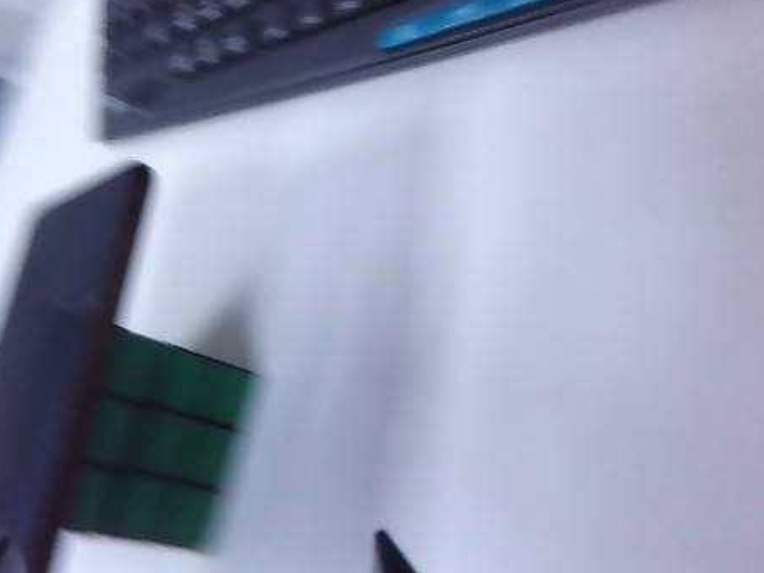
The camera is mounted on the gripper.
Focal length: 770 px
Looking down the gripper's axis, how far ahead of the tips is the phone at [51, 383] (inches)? Roughly 3.9 inches ahead of the tips.
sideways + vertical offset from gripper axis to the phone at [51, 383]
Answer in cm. In the gripper's own frame, pointing the fingers straight at the phone at [51, 383] calls for a shift of 5.5 centimetres to the left and 6.4 centimetres down.
